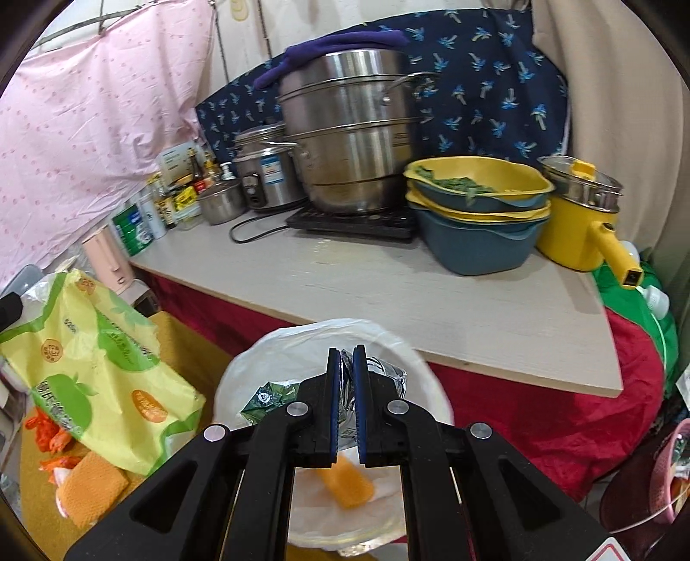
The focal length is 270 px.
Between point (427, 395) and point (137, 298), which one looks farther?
point (137, 298)

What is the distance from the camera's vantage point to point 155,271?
2.025 feet

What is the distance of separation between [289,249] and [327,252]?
0.092 meters

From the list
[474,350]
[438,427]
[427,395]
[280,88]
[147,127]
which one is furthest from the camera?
[147,127]

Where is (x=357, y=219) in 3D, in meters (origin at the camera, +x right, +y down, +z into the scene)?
(0.020, -0.130, 0.484)

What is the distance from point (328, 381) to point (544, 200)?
1.185 feet

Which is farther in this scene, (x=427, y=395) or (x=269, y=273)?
(x=269, y=273)

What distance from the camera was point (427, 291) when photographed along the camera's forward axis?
358mm

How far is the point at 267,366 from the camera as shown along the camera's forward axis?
31.4 centimetres

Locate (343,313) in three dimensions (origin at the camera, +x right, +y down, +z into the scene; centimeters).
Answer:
(-0.4, 3.2, 35.0)

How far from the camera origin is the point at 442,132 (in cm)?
63.8

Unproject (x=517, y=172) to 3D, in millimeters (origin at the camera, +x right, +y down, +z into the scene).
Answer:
(292, -200, 355)

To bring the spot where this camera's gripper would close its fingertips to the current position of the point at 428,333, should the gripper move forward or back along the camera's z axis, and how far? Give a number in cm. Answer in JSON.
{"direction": "forward", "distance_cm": 16.9}

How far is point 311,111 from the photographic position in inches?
14.67

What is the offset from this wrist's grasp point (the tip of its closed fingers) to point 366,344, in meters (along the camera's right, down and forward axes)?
(0.022, 0.027, 0.177)

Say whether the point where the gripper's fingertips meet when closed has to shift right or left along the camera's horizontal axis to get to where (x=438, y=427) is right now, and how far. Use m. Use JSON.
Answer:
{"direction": "right", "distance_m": 0.026}

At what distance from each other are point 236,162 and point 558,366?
0.846 metres

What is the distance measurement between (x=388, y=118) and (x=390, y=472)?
0.560 metres

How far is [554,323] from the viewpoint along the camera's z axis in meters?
0.263

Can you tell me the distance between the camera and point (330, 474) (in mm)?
342

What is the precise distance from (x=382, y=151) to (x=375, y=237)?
0.168m

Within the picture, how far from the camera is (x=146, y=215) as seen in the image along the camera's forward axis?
80.7 cm

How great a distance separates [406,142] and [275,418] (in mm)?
474

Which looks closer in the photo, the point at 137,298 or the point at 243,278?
the point at 243,278

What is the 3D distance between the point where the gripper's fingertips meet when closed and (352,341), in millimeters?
186

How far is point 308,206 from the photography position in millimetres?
581

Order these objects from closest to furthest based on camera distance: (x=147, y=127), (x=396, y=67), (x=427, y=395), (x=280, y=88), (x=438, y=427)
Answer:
(x=438, y=427)
(x=427, y=395)
(x=396, y=67)
(x=280, y=88)
(x=147, y=127)
